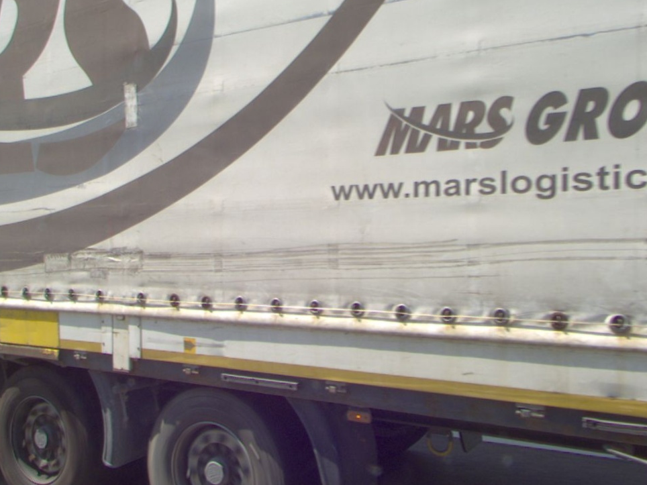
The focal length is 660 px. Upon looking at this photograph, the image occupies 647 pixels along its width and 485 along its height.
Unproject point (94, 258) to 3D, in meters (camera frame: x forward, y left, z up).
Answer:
(3.49, 1.25, -0.08)

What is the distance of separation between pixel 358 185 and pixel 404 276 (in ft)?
1.39

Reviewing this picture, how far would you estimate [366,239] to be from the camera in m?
2.81

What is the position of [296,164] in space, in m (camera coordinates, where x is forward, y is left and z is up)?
(2.96, 0.12, 0.34)

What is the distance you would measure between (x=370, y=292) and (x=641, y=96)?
1190mm

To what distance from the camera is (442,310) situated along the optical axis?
2.66m

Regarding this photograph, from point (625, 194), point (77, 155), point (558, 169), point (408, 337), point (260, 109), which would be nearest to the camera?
point (625, 194)

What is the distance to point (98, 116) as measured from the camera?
3.50 m

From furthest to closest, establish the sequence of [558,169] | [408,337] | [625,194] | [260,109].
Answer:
1. [260,109]
2. [408,337]
3. [558,169]
4. [625,194]

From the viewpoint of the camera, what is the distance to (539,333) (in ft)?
8.19

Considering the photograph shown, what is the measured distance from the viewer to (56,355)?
362 cm

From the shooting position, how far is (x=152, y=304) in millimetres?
3284

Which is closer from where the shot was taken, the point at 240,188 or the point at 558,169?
the point at 558,169

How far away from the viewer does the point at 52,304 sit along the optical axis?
3.63 m

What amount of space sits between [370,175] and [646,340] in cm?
117

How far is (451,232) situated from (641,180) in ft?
2.20

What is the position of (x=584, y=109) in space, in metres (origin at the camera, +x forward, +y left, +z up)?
(2.49, -0.93, 0.46)

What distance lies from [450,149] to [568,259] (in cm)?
59

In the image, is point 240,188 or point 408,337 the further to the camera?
point 240,188

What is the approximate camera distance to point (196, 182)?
319cm

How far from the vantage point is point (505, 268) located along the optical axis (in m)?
2.55

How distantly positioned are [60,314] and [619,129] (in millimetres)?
2903

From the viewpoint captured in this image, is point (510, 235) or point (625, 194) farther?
point (510, 235)
